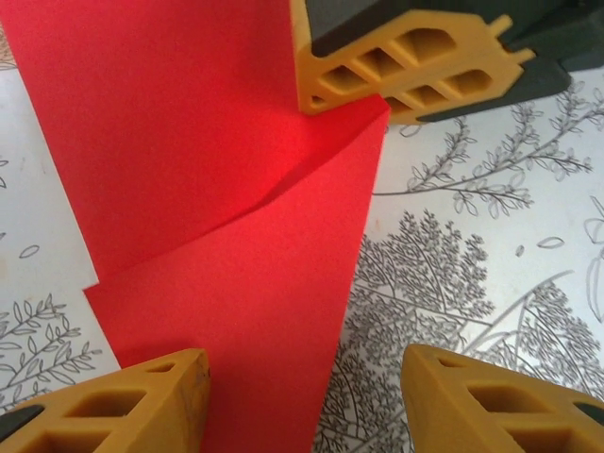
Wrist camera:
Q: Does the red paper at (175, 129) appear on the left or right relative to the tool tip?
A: Left.
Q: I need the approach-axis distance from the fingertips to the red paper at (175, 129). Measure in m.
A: About 0.045 m.
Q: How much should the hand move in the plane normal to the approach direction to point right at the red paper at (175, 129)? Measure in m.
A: Left: 0.040 m, up: 0.050 m.
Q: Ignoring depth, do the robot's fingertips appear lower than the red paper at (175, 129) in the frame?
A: Yes.
